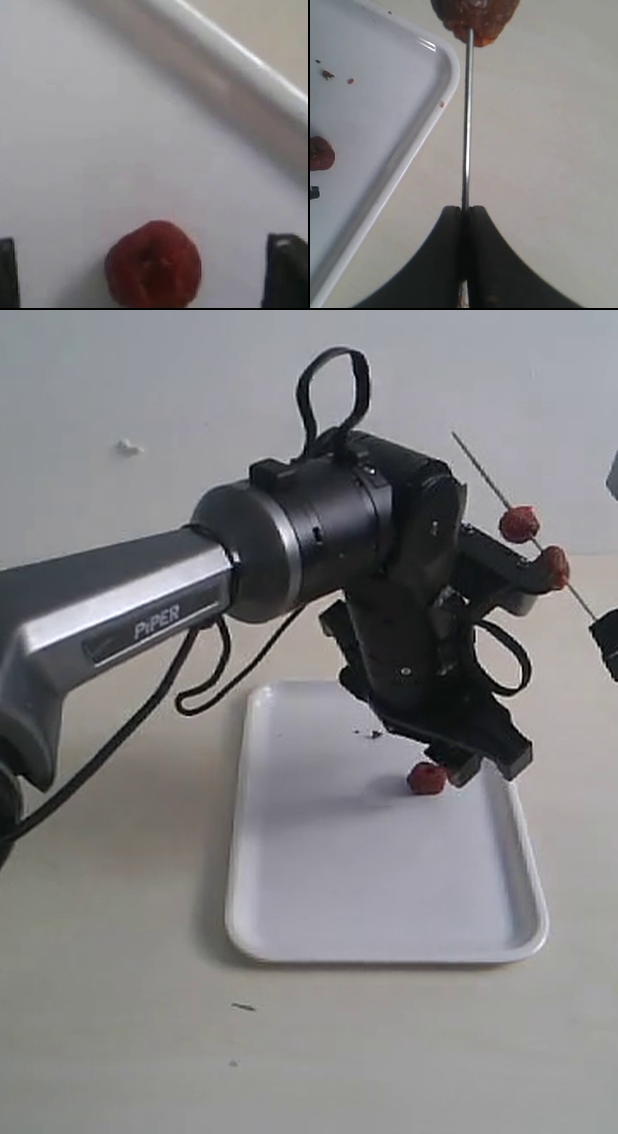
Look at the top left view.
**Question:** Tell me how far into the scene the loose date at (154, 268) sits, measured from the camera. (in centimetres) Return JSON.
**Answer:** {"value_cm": 13.6}

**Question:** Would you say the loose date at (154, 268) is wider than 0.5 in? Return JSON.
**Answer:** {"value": true}

